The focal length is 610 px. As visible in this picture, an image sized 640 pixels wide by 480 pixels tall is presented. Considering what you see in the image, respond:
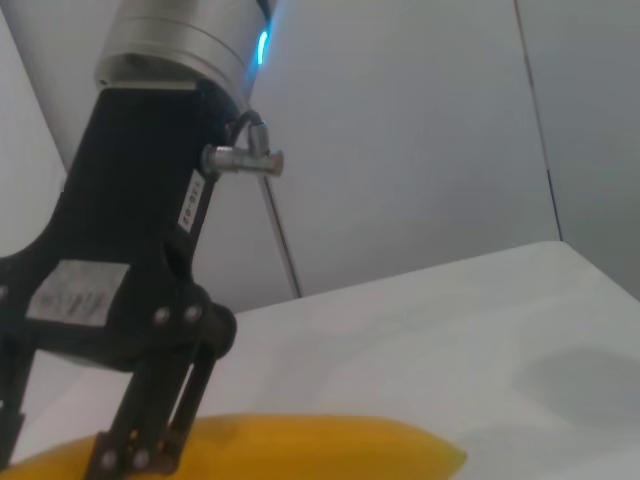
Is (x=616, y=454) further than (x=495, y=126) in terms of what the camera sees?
No

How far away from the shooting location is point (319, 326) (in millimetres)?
689

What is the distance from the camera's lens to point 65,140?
2.729 ft

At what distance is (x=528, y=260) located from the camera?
69.7 cm

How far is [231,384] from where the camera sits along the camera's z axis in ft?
1.978

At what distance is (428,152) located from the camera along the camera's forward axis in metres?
0.781

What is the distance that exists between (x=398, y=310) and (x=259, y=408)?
0.204m

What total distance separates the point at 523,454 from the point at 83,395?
0.500 meters

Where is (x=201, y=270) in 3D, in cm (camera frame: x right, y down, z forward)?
(-15.7, 3.9, 85.8)

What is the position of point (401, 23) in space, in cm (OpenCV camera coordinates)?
(10.7, -26.5, 74.0)

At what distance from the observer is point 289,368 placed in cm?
60.0

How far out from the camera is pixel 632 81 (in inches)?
24.60

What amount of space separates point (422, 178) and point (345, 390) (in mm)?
360

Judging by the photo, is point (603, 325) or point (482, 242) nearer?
point (603, 325)

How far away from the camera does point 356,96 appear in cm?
76.9

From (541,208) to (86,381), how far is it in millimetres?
604

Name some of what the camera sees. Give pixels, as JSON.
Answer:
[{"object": "banana", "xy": [301, 450]}]
